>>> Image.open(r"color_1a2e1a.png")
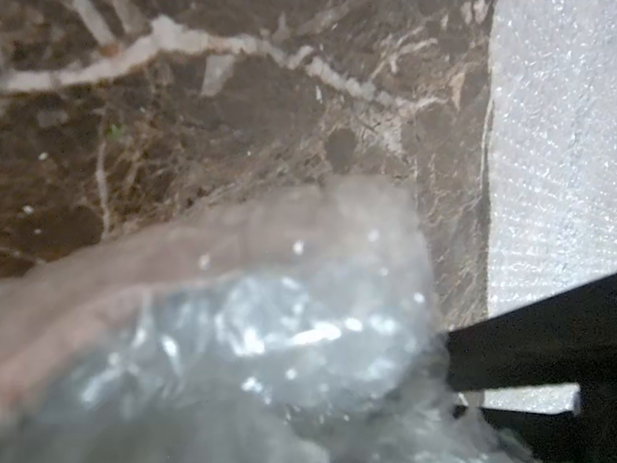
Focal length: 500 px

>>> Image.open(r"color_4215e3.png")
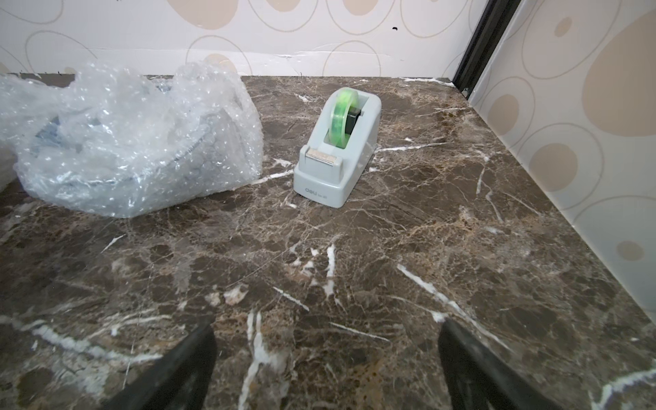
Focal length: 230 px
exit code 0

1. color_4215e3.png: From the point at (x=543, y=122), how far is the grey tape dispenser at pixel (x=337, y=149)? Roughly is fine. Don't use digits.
Twelve inches
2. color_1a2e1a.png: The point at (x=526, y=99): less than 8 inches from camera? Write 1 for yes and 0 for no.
0
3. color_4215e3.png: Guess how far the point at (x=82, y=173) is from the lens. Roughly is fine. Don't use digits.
Five inches
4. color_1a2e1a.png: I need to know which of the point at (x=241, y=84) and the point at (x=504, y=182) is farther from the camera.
The point at (x=504, y=182)
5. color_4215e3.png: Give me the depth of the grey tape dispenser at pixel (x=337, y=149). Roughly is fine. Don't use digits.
Eight inches
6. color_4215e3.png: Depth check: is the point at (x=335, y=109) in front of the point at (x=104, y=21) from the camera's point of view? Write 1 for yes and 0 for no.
1
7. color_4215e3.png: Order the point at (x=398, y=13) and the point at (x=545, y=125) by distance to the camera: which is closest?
The point at (x=545, y=125)
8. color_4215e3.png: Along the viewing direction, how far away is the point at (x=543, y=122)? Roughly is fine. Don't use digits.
Twelve inches
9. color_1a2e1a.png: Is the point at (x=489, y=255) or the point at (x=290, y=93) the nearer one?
The point at (x=290, y=93)
